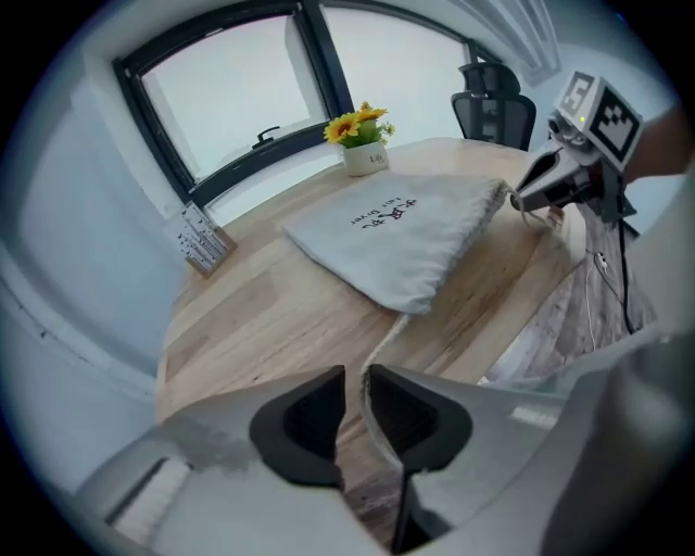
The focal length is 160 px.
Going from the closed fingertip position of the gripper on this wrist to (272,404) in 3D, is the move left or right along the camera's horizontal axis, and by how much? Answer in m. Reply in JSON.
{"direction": "left", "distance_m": 0.041}

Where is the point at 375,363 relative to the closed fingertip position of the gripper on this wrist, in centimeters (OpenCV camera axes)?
(1.0, 0.7, 0.3)

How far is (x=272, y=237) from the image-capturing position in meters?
0.295

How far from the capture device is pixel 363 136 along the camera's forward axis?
33.1 centimetres

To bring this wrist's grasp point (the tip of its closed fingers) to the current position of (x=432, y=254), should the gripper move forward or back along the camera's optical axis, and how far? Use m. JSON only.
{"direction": "forward", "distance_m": 0.032}

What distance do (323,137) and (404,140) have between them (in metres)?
0.630

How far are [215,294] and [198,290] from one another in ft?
0.288

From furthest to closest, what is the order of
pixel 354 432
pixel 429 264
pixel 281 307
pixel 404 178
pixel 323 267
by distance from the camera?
pixel 404 178 > pixel 323 267 > pixel 281 307 > pixel 429 264 > pixel 354 432

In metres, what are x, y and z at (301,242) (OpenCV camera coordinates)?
(-0.074, -0.059, 0.237)

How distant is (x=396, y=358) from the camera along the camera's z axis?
0.363 ft

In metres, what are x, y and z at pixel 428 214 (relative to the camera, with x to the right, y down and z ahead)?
(0.098, -0.085, 0.187)

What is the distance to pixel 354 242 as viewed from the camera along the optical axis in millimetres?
196

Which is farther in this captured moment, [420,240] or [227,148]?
[227,148]

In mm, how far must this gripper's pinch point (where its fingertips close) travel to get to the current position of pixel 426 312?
61

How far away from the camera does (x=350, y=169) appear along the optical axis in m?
0.402

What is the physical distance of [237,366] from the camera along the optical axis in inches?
5.40

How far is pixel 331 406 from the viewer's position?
0.084 m

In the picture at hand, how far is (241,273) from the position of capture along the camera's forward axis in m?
0.246

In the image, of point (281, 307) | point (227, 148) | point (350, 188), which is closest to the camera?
point (281, 307)

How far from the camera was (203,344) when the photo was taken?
0.167 meters

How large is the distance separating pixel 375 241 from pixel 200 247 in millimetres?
353

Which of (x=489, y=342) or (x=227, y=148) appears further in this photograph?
(x=227, y=148)

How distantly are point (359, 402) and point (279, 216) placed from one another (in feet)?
1.302

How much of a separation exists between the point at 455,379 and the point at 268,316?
18.2 centimetres

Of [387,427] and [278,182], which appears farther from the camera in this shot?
[278,182]

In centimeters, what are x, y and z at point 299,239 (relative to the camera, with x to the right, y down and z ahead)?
(-8.1, -6.6, 24.4)

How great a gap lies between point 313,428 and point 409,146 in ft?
2.958
